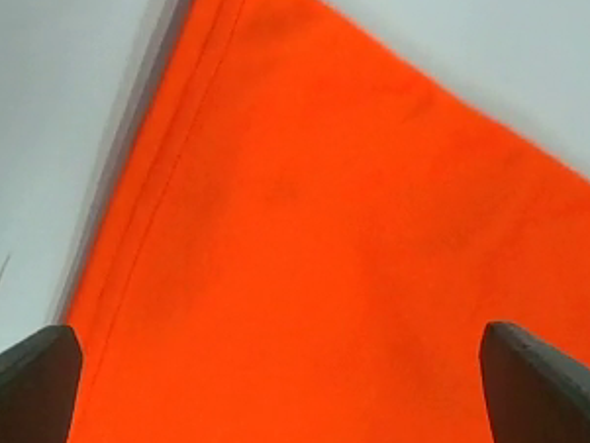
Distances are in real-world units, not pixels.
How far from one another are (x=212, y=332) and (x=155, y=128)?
7.2cm

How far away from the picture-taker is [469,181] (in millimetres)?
321

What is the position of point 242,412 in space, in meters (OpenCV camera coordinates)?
(-0.019, 0.068, 0.269)

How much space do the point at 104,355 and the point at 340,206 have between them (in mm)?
102

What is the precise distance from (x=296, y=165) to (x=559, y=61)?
0.151 meters

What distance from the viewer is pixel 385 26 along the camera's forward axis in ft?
0.994

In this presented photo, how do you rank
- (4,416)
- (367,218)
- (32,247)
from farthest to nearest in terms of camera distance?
1. (367,218)
2. (32,247)
3. (4,416)

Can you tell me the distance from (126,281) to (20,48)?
7.9 cm

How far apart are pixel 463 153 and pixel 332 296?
8.5 cm

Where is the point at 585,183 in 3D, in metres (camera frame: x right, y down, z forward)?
(0.136, -0.018, 0.361)

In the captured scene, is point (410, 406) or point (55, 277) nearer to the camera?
point (55, 277)

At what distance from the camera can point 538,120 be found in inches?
13.68

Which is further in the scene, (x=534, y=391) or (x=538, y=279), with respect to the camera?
(x=538, y=279)

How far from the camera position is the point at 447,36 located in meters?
0.319

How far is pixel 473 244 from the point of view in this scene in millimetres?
323

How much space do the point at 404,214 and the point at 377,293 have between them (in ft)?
0.108

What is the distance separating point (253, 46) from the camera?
268 millimetres

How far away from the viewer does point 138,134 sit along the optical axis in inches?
9.89

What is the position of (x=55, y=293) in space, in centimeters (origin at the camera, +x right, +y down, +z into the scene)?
(-7.6, 2.3, 24.1)

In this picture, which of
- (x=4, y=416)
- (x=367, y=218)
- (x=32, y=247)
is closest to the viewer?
(x=4, y=416)

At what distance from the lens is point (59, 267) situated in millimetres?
241

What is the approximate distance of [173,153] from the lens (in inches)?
10.05
